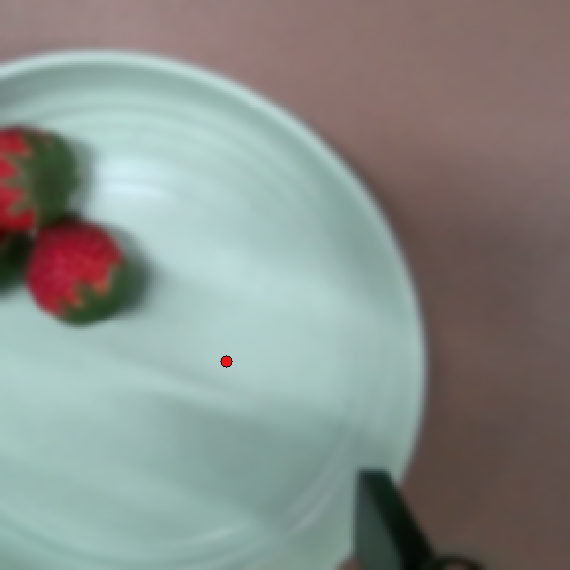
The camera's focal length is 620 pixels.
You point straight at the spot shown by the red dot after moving 1 cm right and 3 cm up.
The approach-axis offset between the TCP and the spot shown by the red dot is 5 cm.
